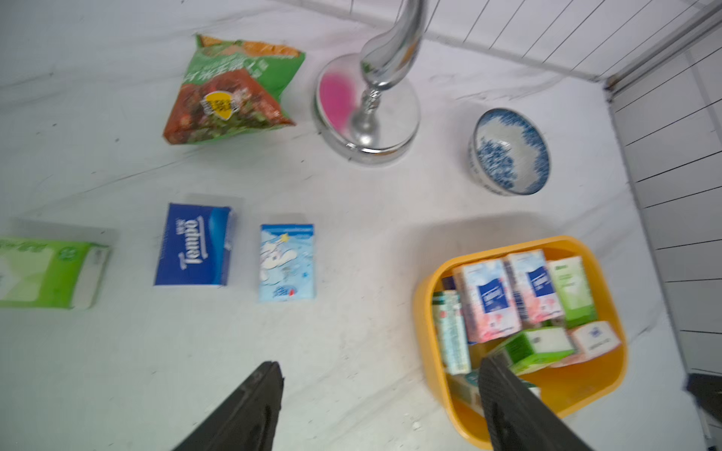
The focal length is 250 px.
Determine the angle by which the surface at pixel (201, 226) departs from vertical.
83°
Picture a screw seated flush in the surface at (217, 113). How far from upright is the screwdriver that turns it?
45°
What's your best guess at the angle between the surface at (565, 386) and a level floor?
79°
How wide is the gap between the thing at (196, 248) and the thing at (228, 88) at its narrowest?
2.4 inches
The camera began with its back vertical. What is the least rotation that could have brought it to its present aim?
70°
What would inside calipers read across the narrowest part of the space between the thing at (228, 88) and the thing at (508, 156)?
8.6 inches
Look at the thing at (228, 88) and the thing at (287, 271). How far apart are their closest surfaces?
3.5 inches
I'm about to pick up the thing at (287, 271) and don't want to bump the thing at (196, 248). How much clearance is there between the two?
1.1 inches
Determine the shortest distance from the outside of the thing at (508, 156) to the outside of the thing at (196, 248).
11.2 inches
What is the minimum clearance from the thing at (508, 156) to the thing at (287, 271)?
8.4 inches
